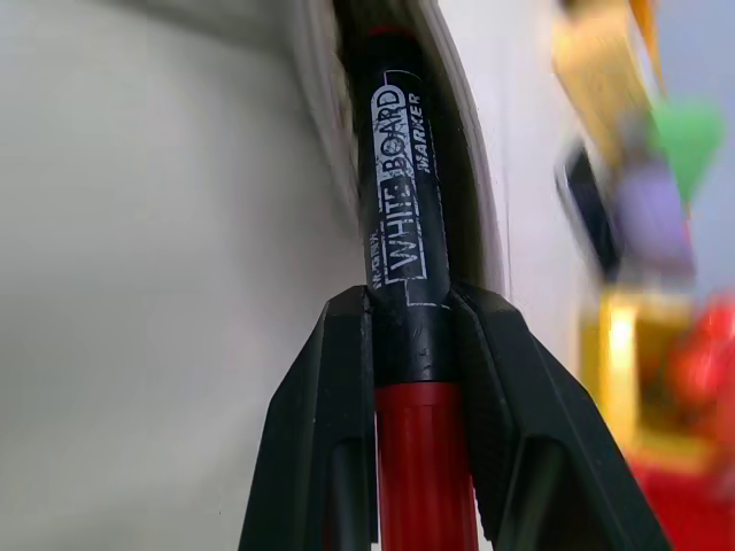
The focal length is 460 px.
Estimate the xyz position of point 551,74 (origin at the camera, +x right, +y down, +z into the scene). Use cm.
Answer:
(19.0, -20.0, 44.7)

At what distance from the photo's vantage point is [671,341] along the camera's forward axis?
34.3 centimetres

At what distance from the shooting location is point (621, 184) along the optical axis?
16.34 inches

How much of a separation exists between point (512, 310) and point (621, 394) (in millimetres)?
311

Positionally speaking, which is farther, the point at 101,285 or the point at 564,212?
the point at 564,212

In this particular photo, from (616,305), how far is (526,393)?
1.135 ft

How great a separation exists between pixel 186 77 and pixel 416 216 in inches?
4.58

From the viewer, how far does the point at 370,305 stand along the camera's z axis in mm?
93

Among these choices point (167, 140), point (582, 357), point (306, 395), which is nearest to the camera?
point (306, 395)

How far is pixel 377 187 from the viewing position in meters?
0.100

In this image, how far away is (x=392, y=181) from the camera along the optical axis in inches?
3.91

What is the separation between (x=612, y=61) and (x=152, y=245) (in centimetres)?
43.2

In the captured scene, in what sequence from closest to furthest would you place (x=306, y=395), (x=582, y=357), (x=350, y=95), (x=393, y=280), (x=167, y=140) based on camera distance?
(x=306, y=395), (x=393, y=280), (x=350, y=95), (x=167, y=140), (x=582, y=357)

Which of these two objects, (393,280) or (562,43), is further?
(562,43)

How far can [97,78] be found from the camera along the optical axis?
0.141 metres

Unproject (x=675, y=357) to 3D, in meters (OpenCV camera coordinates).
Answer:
(0.234, 0.062, 0.333)

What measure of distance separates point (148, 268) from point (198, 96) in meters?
0.067

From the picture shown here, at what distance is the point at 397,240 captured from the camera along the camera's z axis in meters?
0.094

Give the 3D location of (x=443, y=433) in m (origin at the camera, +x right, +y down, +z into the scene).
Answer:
(0.014, 0.027, 0.077)

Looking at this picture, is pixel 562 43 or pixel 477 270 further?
pixel 562 43

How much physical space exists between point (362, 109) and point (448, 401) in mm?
70

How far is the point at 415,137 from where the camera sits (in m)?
0.104

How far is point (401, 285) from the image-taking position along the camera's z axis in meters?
0.089
